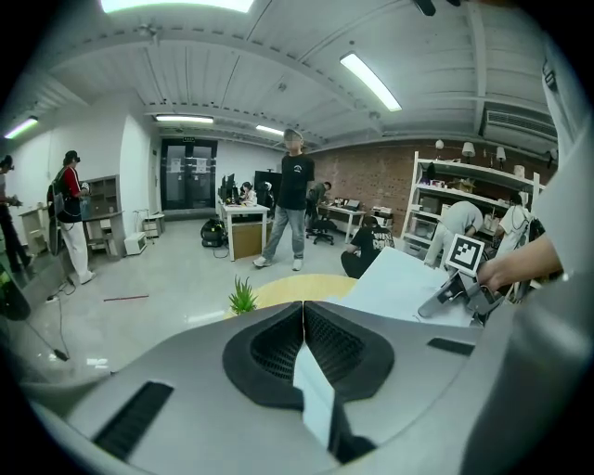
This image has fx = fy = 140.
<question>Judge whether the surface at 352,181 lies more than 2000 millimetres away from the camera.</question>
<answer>Yes</answer>
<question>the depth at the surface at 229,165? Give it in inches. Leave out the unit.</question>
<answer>156.6</answer>
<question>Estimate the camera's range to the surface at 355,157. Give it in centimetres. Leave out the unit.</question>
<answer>327.7</answer>
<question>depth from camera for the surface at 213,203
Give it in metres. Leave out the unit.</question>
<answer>4.150</answer>
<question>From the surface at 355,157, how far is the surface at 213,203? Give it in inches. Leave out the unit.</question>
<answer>176.3</answer>
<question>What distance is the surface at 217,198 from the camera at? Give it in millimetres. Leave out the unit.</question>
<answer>4102</answer>
